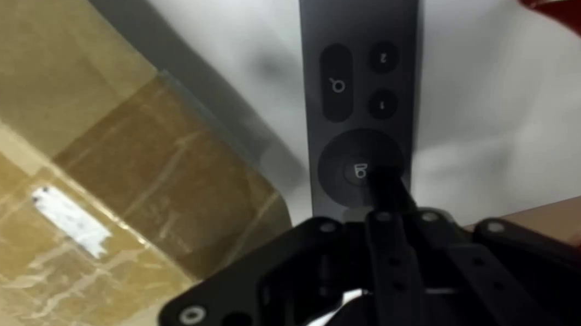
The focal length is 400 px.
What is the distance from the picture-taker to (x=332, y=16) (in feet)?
0.506

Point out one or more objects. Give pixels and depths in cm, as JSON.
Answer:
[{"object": "taped cardboard box", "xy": [121, 176], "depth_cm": 11.2}, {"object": "dark grey remote", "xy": [358, 18], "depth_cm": 15.4}]

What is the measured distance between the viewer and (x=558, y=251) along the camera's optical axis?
0.106 metres

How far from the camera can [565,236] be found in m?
0.171

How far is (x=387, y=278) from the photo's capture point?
9.1 cm

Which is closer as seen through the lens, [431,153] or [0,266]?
[0,266]

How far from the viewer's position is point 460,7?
6.17 inches

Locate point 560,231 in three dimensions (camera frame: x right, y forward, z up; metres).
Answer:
(0.121, 0.174, -0.031)

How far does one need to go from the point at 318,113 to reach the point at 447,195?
0.077 metres

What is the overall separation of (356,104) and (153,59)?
87mm

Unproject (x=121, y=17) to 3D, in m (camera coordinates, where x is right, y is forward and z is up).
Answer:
(-0.067, 0.163, 0.058)

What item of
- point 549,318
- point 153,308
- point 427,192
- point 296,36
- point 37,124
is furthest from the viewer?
point 427,192

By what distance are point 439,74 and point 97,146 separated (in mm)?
133

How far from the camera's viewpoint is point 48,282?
13.1 centimetres

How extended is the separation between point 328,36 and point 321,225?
0.259 feet

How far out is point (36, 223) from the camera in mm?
115

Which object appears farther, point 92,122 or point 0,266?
point 0,266

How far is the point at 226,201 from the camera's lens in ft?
0.427
